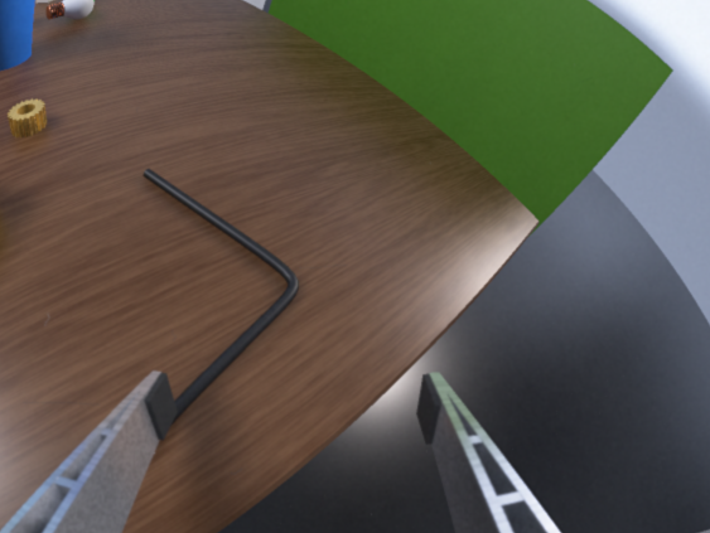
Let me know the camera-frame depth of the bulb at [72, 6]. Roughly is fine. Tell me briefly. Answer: The camera is 221 mm from the bulb at [72, 6].
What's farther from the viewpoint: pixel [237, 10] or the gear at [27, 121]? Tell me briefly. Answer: Pixel [237, 10] sits farther back.
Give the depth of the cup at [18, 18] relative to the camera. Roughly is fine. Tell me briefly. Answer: Roughly 142 mm.
